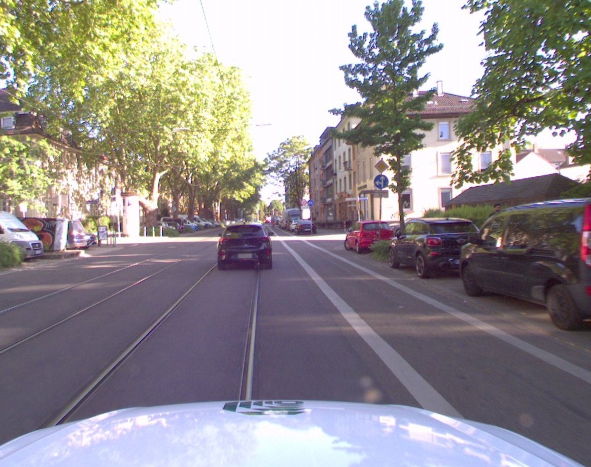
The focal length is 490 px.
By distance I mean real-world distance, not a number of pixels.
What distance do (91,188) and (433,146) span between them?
145 ft

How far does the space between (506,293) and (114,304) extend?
7054 millimetres

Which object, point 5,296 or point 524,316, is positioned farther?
point 5,296

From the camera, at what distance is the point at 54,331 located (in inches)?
272

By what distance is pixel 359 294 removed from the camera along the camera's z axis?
10280 mm

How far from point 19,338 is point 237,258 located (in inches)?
319

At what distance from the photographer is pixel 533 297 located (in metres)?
8.04

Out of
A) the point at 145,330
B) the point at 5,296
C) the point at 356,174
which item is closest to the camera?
the point at 145,330

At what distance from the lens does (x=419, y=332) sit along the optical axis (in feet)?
22.9

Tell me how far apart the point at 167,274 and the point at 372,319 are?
325 inches

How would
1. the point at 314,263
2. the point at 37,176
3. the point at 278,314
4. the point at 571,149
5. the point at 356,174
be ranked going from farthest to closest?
the point at 356,174
the point at 37,176
the point at 571,149
the point at 314,263
the point at 278,314

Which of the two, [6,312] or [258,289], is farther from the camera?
[258,289]

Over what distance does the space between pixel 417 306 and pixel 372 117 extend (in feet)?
37.8

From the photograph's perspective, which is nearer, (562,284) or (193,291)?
(562,284)

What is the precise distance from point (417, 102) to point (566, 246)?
39.5 ft

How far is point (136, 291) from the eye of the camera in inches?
427

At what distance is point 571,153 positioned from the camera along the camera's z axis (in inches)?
751

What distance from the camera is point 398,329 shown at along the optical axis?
6994 mm

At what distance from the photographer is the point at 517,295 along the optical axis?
859cm

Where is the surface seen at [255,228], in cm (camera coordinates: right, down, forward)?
(-127, -17, 1491)

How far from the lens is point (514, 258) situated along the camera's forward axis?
8.26 m

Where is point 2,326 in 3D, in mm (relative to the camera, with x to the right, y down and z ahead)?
(-4546, 1409, 7306)

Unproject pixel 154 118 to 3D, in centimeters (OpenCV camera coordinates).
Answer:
(-1286, -1028, 4307)
